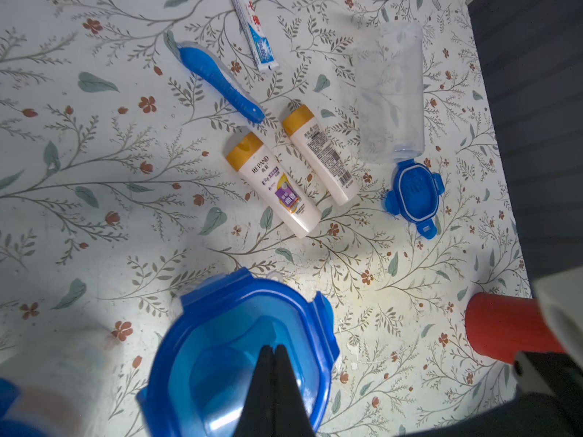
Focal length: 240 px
**depth from camera for the spot at (x=358, y=18)
Report lengths in m.**
0.377 meters

**What's the straight distance from the spot at (x=358, y=18) over to the spot at (x=332, y=110)? Report lengths in m.**
0.157 meters

**is the spot at (x=470, y=133) nearer to camera compared to the spot at (x=234, y=263)
Return a boolean.**
False

**Which of the two, the spot at (x=160, y=59) or the spot at (x=332, y=110), is further from the camera?**
The spot at (x=332, y=110)

**Please give distance of the spot at (x=547, y=67) from the spot at (x=470, y=133). Report lengths in m.**
0.178 meters

**How far is the spot at (x=547, y=67) from me, looking through this camera? Report lengths in m.**
0.483 meters

**What's the camera's distance to the spot at (x=477, y=194)? Report lengths in m.**
0.458 meters

**How far is the spot at (x=234, y=263) located from the spot at (x=160, y=59)? Report lengths in m.**
0.211 meters

